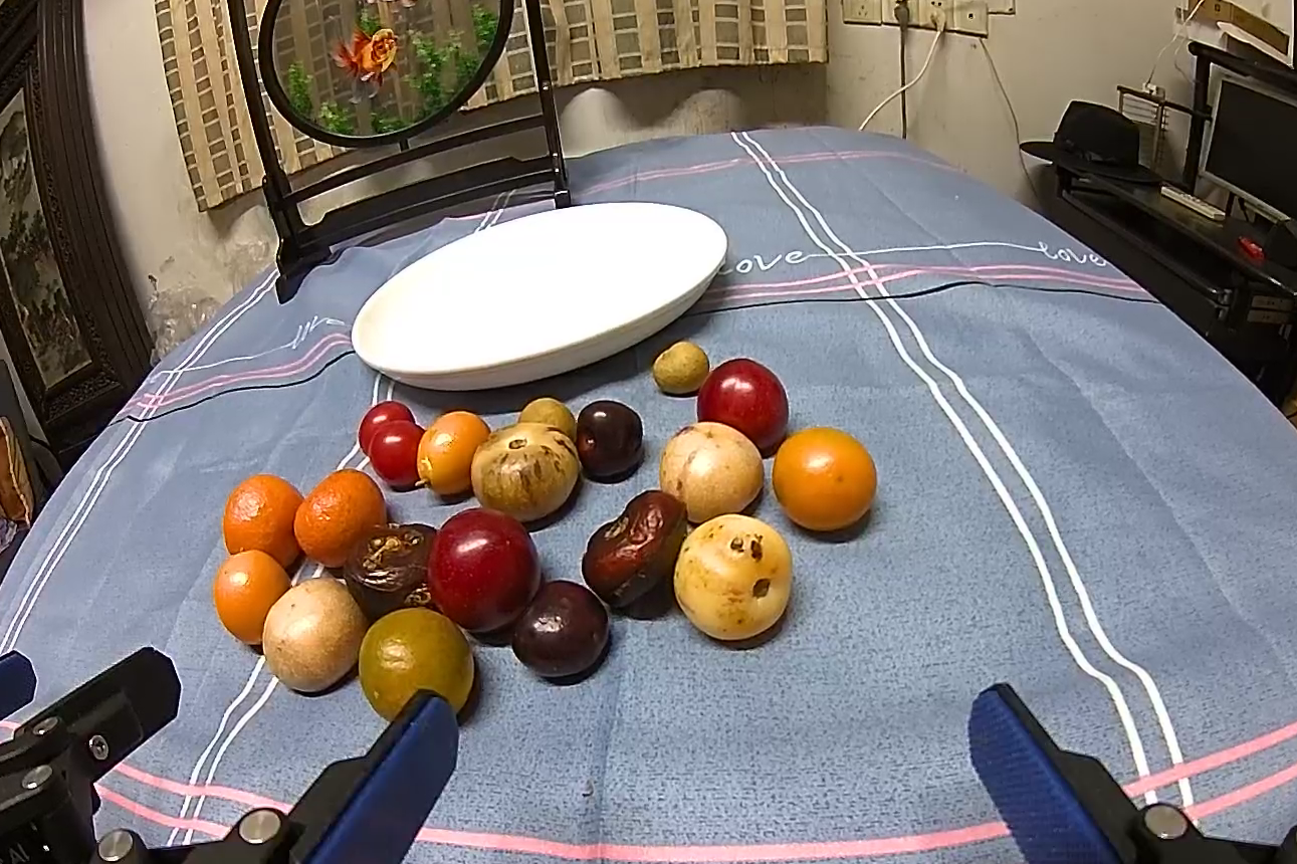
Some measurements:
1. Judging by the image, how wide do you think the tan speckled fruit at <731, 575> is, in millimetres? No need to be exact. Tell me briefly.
Probably around 36mm.
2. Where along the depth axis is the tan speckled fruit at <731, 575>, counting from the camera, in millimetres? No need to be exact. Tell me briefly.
Depth: 180mm.
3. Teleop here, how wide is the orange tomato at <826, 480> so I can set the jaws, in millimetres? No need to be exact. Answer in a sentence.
My estimate is 37mm.
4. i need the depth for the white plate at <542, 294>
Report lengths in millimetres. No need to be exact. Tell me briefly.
402mm, roughly.
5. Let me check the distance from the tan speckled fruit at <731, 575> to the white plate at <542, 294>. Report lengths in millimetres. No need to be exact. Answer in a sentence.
I'd say 308mm.
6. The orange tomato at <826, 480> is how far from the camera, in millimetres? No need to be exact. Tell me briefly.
Looks like 209mm.
